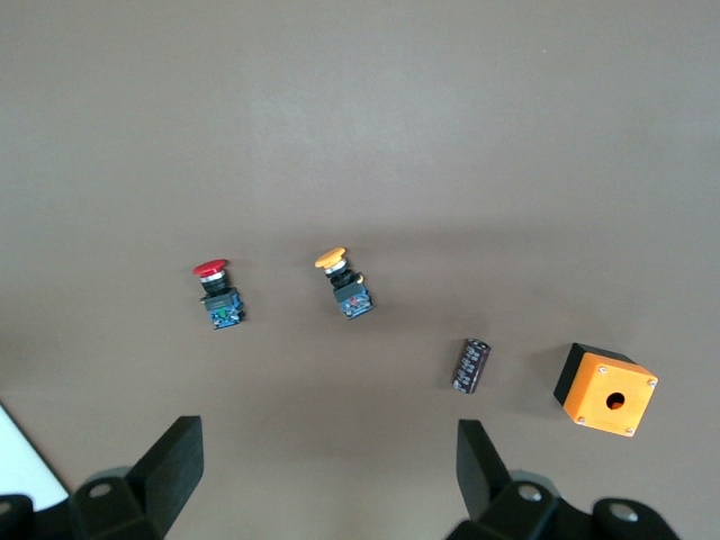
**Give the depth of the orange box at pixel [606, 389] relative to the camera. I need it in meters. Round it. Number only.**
0.49

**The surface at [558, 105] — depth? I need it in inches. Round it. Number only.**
19

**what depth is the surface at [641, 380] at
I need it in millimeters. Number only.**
481

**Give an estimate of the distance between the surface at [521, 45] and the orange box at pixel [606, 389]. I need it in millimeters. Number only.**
391

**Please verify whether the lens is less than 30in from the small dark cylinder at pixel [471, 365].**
Yes.

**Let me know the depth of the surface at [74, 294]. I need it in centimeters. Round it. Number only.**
55

